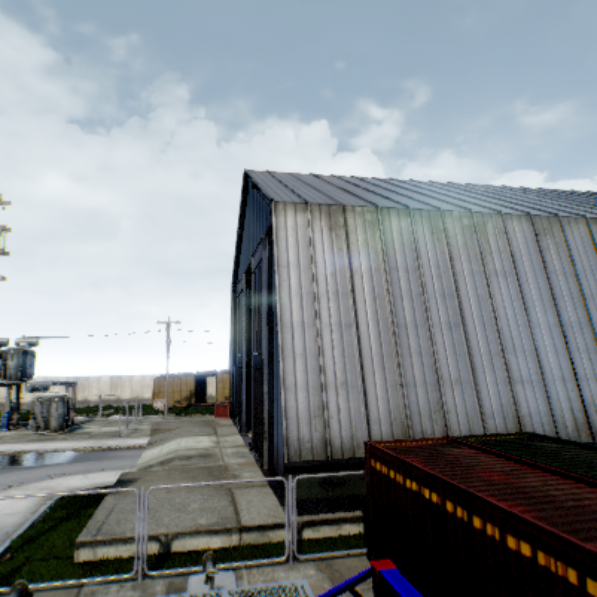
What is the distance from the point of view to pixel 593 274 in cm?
2054

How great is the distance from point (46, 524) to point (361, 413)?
11.1 metres

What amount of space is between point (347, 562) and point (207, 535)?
4.06 meters

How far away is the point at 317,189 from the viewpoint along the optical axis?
23.4m

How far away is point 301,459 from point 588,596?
34.4 feet

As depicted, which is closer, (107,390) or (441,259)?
(441,259)

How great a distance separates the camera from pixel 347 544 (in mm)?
14050

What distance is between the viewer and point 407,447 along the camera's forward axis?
42.0ft

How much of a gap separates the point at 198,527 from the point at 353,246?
11.1 m

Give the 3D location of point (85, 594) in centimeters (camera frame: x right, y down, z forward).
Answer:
(-490, 681, 1125)

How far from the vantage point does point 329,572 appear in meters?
12.1

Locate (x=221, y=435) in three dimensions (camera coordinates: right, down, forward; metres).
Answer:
(-4.96, 8.73, 30.91)

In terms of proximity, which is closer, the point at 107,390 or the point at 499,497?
the point at 499,497

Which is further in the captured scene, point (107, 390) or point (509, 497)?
point (107, 390)

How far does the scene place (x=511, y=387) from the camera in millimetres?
17819

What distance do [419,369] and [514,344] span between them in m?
4.25

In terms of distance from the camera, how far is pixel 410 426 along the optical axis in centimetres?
1648

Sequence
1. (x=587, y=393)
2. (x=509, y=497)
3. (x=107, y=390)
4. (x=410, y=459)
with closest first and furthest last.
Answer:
1. (x=509, y=497)
2. (x=410, y=459)
3. (x=587, y=393)
4. (x=107, y=390)

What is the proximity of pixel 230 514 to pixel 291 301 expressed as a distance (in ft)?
23.8

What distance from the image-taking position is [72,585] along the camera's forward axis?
1171 cm

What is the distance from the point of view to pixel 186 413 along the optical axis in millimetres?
48196

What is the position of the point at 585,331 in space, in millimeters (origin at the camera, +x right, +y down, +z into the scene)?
(11729, 1304, 19436)

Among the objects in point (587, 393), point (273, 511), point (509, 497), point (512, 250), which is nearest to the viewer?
point (509, 497)
